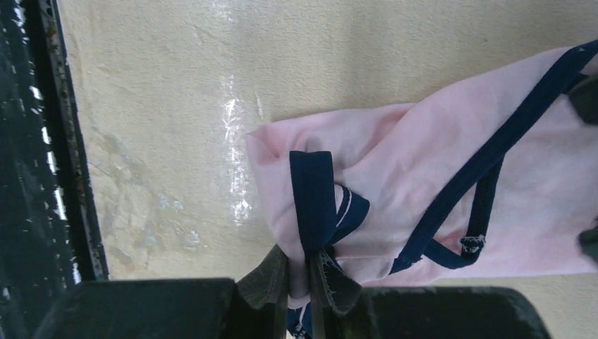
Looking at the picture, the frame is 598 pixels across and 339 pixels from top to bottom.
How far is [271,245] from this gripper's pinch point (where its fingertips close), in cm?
2.1

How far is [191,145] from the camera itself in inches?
5.86

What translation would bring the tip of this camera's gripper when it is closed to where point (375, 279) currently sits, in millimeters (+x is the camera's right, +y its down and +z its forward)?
(35, 13, -4)

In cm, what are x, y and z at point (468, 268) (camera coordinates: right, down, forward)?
(7.9, 4.6, 14.6)

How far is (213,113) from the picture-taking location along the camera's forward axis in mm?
143

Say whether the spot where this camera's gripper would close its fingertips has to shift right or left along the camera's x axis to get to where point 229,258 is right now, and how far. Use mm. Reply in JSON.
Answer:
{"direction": "left", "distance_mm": 38}

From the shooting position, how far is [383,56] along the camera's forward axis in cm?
12.9

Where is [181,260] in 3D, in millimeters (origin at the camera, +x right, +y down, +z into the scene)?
(-68, 49, 169)

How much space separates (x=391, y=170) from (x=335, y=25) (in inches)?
2.56

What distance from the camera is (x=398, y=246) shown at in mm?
138

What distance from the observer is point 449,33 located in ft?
0.409

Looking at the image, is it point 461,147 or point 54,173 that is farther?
point 54,173

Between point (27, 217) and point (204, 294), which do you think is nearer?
point (204, 294)

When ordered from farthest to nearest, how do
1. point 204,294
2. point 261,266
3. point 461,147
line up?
point 461,147 > point 261,266 > point 204,294

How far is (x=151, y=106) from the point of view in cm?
14.5

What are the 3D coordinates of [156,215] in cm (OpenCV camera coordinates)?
(-7.9, 2.2, 16.2)

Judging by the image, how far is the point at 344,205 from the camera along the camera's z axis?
0.125 metres

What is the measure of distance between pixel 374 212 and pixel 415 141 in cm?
3.5

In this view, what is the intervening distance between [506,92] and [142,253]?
194mm

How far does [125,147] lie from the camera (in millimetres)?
152

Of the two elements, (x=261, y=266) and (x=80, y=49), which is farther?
(x=80, y=49)

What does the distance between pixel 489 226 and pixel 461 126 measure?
50mm

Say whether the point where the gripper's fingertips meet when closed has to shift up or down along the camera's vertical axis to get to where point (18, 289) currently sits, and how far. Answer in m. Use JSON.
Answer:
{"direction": "down", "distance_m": 0.032}

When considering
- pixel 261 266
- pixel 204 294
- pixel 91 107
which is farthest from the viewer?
pixel 91 107

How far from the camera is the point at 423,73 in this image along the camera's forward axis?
0.130m

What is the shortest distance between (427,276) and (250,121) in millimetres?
110

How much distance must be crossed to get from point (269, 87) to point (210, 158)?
45 millimetres
